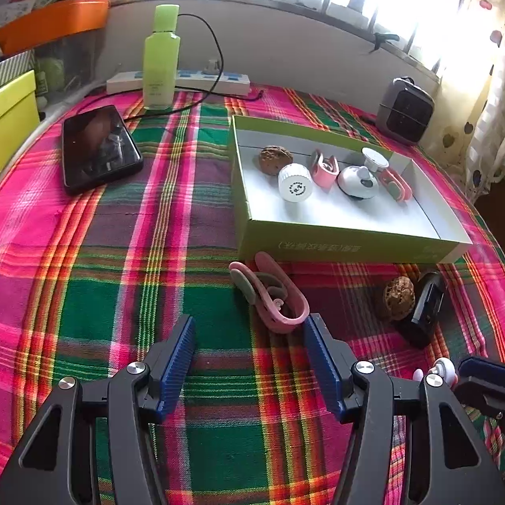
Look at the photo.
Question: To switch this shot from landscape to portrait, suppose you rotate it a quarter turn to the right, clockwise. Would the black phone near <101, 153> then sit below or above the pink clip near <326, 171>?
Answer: Above.

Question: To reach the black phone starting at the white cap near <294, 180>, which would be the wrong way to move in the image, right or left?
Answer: Right.

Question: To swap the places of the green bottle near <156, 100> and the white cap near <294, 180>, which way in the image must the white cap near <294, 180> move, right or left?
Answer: Left.

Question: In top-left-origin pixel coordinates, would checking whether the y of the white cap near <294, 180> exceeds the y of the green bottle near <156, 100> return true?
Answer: Yes.

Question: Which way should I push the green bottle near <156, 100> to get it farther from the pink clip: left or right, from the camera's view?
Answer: Left.

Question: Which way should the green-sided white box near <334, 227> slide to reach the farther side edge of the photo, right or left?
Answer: Left.

